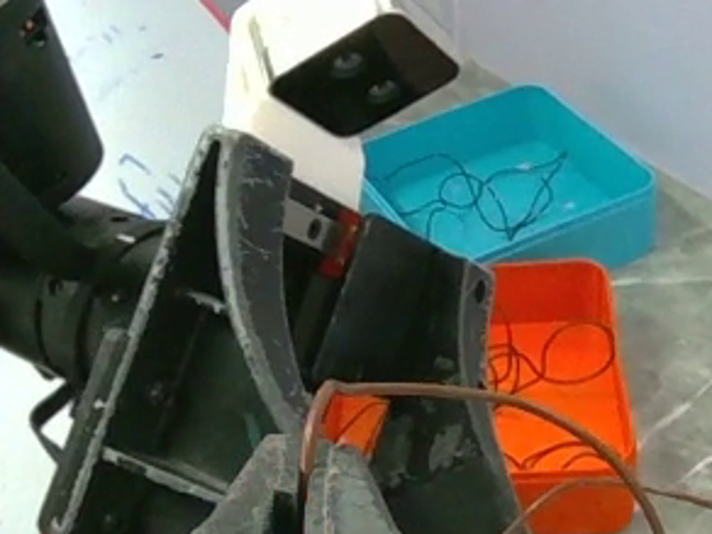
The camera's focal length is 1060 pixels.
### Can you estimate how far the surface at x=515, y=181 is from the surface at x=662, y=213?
about 0.123 meters

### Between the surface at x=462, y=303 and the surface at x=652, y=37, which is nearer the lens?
the surface at x=462, y=303

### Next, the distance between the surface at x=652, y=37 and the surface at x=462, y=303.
about 0.587 meters

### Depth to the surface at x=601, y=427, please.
about 0.668 meters

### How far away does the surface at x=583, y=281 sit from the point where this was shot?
about 0.718 meters

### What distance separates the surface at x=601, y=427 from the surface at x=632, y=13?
about 0.352 meters

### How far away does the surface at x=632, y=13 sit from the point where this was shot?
about 0.841 meters

